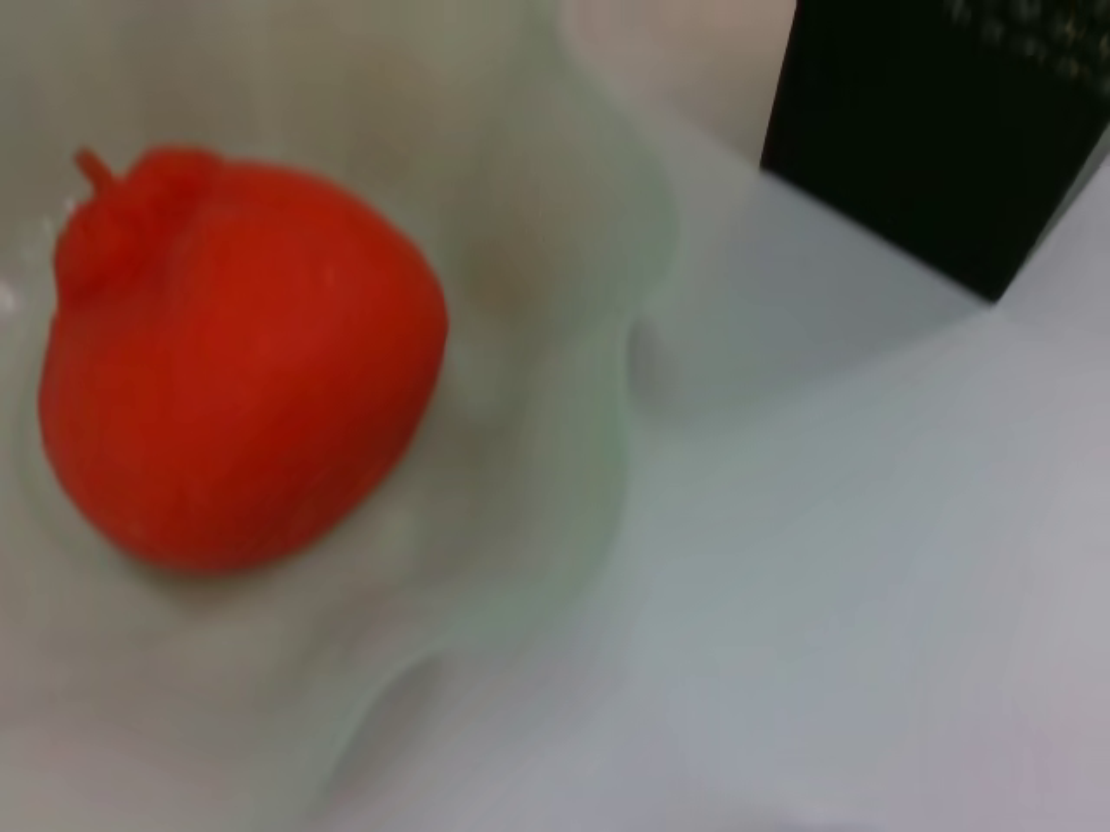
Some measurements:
**Question:** Estimate the orange's real width, not how big it looks in the image.
A: 22 cm B: 13 cm C: 8 cm
**Answer:** C

**Question:** distance between the orange @ (235, 356) and the plate @ (573, 487)?
A: 27 cm B: 16 cm C: 46 cm D: 9 cm
**Answer:** D

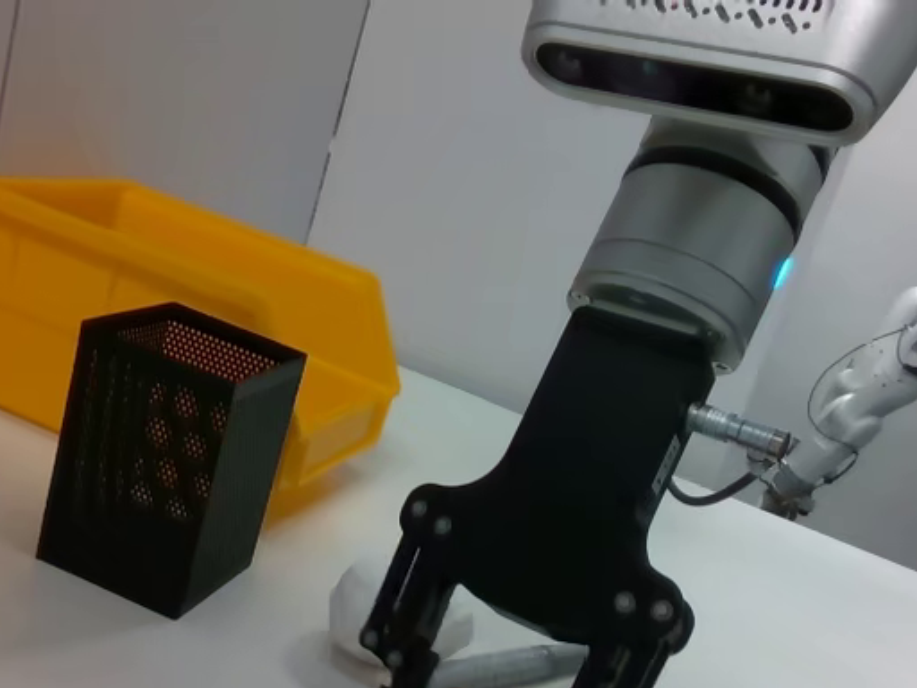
**Question:** Estimate the tall square black pen holder's real width, not how big it looks in the image.
A: 15 cm B: 10 cm
**Answer:** B

**Question:** distance between the big yellow bin @ (38, 287) and the tall square black pen holder @ (169, 457)?
A: 27 cm B: 38 cm C: 19 cm D: 55 cm
**Answer:** C

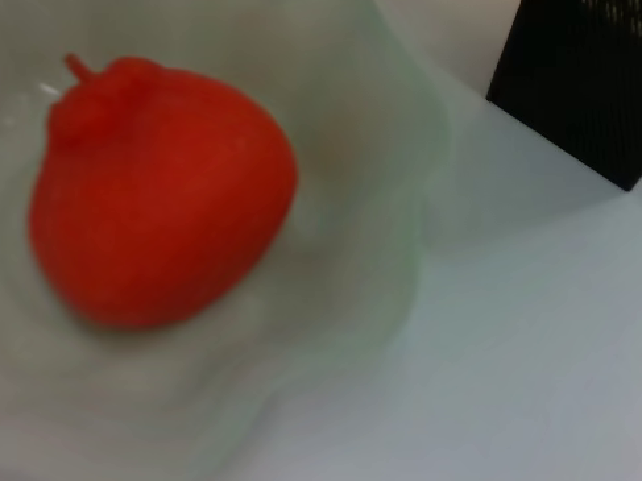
**Question:** distance between the orange @ (158, 208) and the fruit plate @ (394, 150)?
A: 14 cm B: 9 cm
**Answer:** B

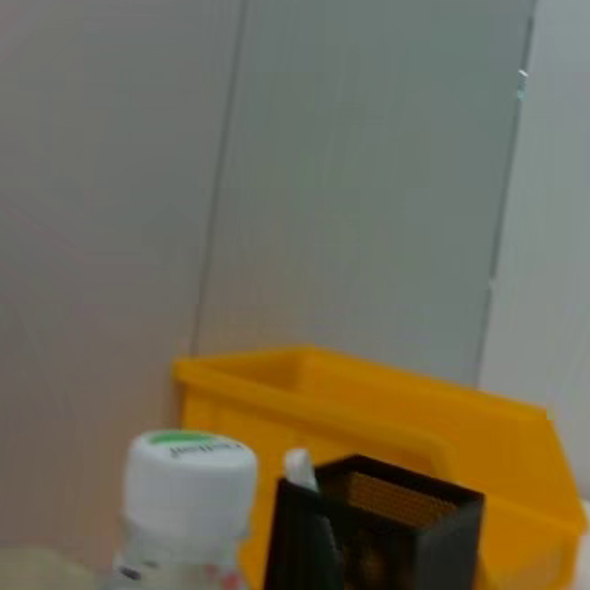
**Question:** distance between the bottle cap @ (189, 484) and the pen holder @ (377, 532)?
A: 2 cm B: 5 cm C: 11 cm D: 24 cm
**Answer:** D

